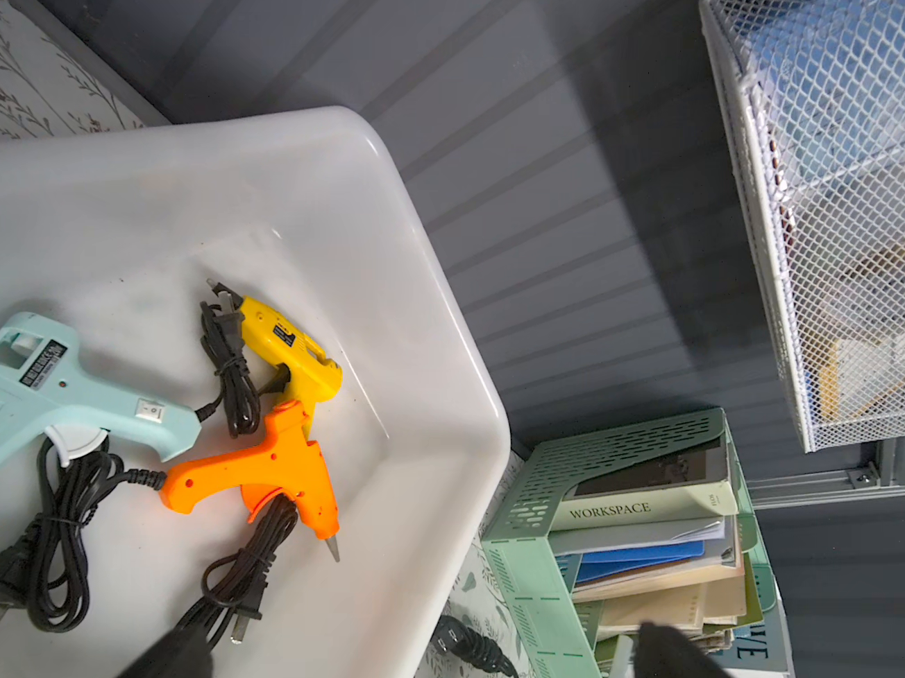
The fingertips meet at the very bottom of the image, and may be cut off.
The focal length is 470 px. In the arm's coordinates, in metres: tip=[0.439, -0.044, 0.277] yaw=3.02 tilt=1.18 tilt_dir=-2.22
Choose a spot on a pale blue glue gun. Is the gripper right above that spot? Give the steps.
Pale blue glue gun: at (25, 391)
Spot straight below the gripper: (33, 641)
Offset right in the picture ≈ -0.044 m
Offset up in the picture ≈ 0.108 m
Picture right, in the arm's axes = (cos(yaw), sin(yaw)) = (cos(3.02), sin(3.02)) = (-0.993, 0.121)
Picture up, in the arm's axes = (-sin(yaw), cos(yaw)) = (-0.121, -0.993)
Move = offset right * picture right + offset up * picture up = -0.044 * (-0.993, 0.121) + 0.108 * (-0.121, -0.993) = (0.031, -0.113) m
New position = tip + move = (0.439, -0.044) + (0.031, -0.113) = (0.470, -0.157) m
Length of the move = sqrt(0.031^2 + (-0.113)^2) = 0.117 m
Lined up (within 0.02 m)? 0.117 >= 0.02, so no
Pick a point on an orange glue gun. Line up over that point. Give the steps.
Orange glue gun: at (284, 466)
Spot straight below the gripper: (33, 641)
Offset right in the picture ≈ 0.107 m
Offset up in the picture ≈ 0.105 m
Picture right, in the arm's axes = (cos(yaw), sin(yaw)) = (cos(3.02), sin(3.02)) = (-0.993, 0.121)
Picture up, in the arm's axes = (-sin(yaw), cos(yaw)) = (-0.121, -0.993)
Move = offset right * picture right + offset up * picture up = 0.107 * (-0.993, 0.121) + 0.105 * (-0.121, -0.993) = (-0.119, -0.091) m
New position = tip + move = (0.439, -0.044) + (-0.119, -0.091) = (0.320, -0.135) m
Length of the move = sqrt((-0.119)^2 + (-0.091)^2) = 0.150 m
Already lined up (within 0.02 m)? 0.150 >= 0.02, so no
